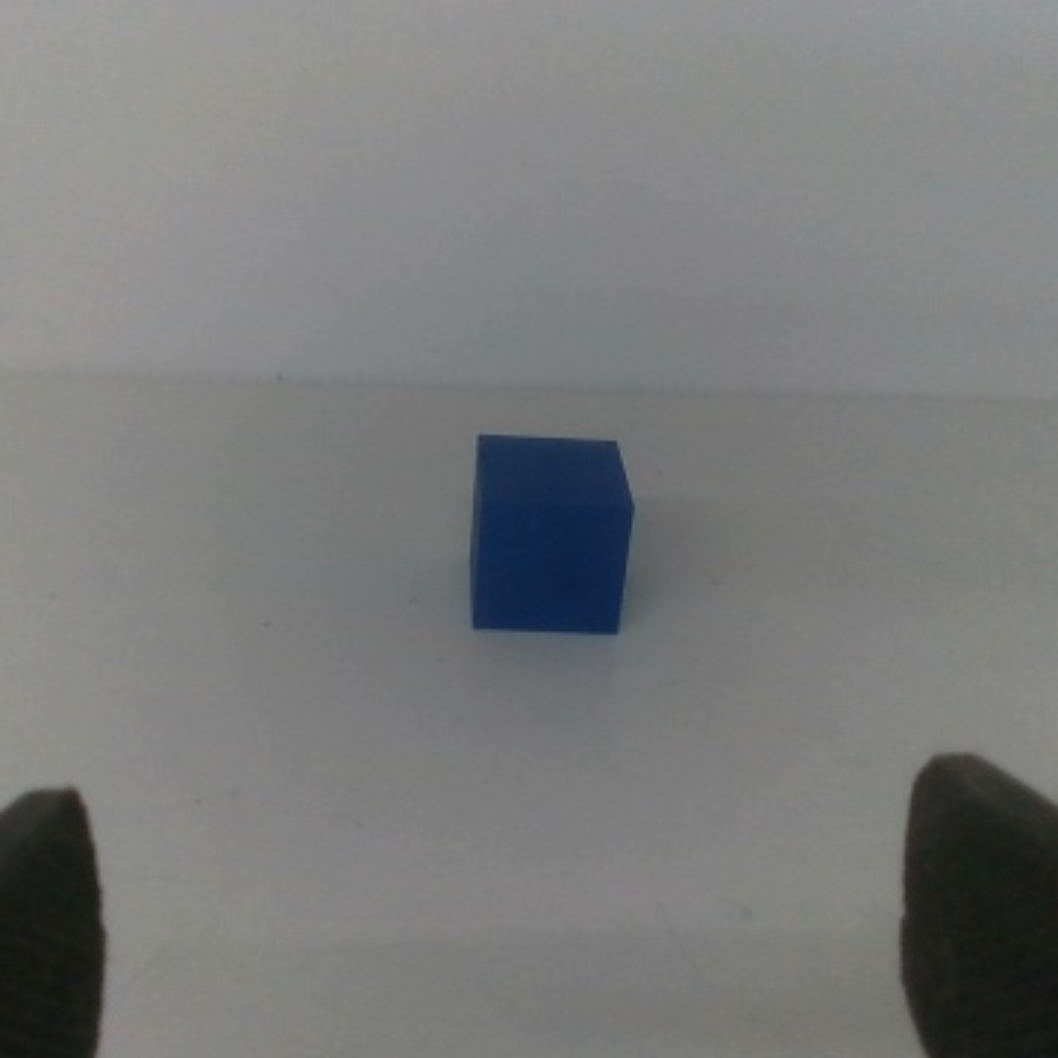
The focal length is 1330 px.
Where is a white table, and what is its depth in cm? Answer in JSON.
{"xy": [119, 677], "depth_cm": 43.3}
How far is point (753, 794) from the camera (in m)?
0.39
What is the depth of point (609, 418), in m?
0.63
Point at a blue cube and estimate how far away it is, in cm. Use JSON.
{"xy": [553, 530], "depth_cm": 43.9}
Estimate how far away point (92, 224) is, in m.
0.61
